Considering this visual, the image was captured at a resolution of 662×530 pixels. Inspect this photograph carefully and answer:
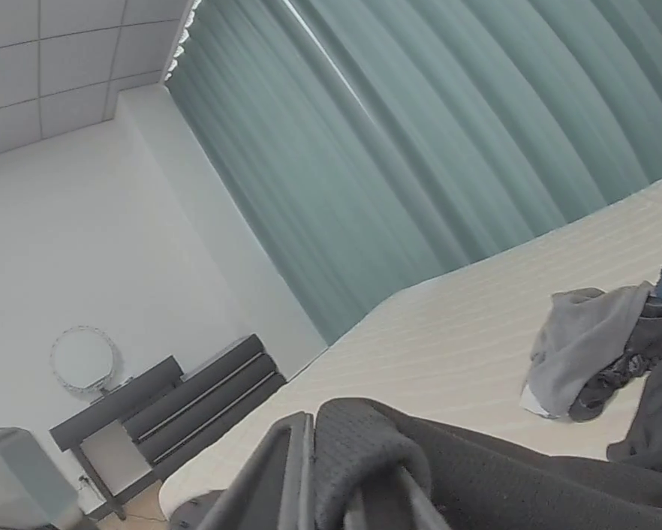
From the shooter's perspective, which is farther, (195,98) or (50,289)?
(195,98)

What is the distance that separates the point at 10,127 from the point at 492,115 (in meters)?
3.352

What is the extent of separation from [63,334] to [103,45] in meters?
2.173

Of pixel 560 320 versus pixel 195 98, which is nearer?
pixel 560 320

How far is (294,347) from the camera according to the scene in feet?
10.473

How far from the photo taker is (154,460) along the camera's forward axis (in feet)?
8.055

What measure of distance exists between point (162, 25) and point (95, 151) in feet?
4.199

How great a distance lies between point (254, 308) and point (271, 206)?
825mm

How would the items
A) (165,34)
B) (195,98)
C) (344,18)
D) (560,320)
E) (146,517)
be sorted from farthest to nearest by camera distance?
(195,98) > (165,34) > (146,517) > (344,18) > (560,320)

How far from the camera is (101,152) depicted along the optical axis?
9.902 feet

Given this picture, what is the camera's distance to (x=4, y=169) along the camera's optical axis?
252.5 centimetres

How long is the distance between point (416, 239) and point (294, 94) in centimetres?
115.5

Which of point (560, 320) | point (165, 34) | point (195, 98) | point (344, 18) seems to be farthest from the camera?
point (195, 98)

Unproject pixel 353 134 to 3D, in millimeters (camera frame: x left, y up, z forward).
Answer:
(-135, 733, 2125)

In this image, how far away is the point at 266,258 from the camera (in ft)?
10.670

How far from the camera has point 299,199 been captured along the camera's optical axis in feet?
8.788

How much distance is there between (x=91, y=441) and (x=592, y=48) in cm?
372.3

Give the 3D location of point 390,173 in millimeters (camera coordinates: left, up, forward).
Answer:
(-333, 496, 2093)

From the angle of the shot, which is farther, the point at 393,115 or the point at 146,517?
the point at 146,517

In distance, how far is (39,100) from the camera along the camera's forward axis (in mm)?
2312

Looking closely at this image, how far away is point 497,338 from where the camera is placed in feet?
3.036

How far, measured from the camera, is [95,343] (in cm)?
266.7

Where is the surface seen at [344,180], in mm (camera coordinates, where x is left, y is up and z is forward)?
(-87, 510, 2327)
